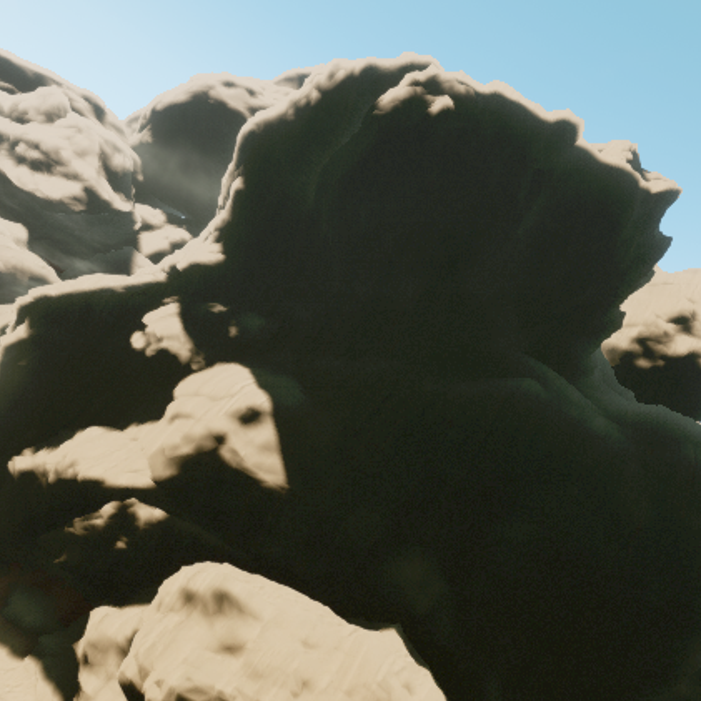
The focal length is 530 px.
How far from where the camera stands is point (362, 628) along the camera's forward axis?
2534 centimetres

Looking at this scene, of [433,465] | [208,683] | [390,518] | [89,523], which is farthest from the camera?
[433,465]

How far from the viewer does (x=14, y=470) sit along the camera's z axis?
32.0 meters

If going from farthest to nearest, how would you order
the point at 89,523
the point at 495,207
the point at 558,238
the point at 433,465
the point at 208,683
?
the point at 558,238
the point at 495,207
the point at 433,465
the point at 89,523
the point at 208,683

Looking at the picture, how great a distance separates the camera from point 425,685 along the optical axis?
2304 cm

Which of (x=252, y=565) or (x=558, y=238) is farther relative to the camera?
(x=558, y=238)

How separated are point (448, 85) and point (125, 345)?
92.0ft

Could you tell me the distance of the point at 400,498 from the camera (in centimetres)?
3414

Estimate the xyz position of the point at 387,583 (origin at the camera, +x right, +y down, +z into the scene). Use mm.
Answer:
(2096, 13343, 30164)

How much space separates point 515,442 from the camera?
35450 millimetres

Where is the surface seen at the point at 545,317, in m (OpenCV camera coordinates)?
(15.79, -2.68, 43.76)

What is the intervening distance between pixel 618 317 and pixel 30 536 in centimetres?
4637

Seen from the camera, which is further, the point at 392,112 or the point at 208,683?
the point at 392,112

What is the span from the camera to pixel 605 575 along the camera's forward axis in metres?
29.4

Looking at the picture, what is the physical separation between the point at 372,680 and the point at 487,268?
29.2 meters

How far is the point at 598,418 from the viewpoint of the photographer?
37.8 meters

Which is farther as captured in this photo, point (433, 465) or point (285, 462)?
point (433, 465)

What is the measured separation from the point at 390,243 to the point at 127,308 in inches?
773

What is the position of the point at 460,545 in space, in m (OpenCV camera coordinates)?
(6.90, 12.25, 33.31)

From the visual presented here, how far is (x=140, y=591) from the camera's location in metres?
28.7

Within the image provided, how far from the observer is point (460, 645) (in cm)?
2909

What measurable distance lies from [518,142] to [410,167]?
880 centimetres

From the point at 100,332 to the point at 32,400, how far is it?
631 cm
